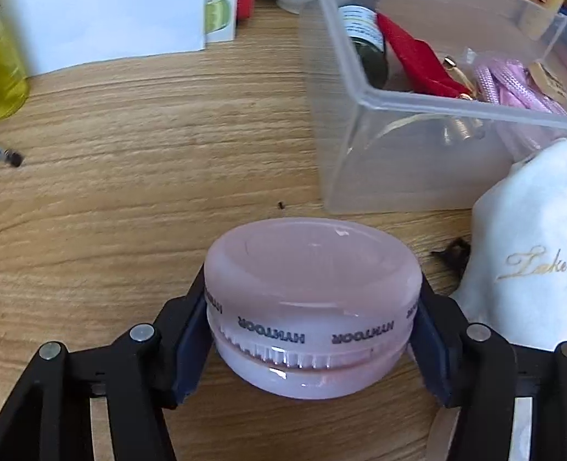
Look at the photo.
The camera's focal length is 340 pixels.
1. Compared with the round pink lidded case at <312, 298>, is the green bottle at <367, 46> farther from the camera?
Yes.
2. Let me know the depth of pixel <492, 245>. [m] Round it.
Around 0.10 m.
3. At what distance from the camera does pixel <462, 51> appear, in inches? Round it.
Depth: 9 in.
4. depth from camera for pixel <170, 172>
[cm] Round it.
About 15 cm from the camera.
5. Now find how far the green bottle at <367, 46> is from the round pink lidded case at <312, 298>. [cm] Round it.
It's about 14 cm.
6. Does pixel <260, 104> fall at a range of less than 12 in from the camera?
Yes.
